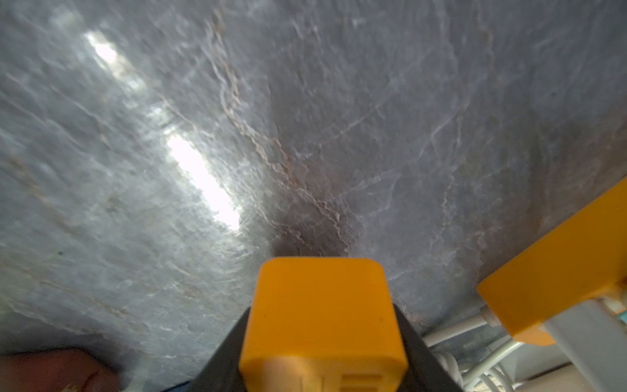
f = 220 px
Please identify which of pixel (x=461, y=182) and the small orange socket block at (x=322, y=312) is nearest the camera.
Between the small orange socket block at (x=322, y=312) and pixel (x=461, y=182), the nearer to the camera turns out to be the small orange socket block at (x=322, y=312).

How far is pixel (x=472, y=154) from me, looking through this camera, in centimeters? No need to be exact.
Measured from the camera, pixel (x=472, y=154) is 9 cm away.

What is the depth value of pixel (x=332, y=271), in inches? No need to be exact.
From where the picture was taken, pixel (x=332, y=271) is about 3 in away.

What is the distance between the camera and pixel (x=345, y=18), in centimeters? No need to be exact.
From the viewpoint of this photo, pixel (x=345, y=18) is 6 cm away.

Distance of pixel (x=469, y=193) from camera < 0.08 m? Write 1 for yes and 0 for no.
0

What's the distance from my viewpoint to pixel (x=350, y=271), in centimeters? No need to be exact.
From the lens, pixel (x=350, y=271) is about 8 cm away.

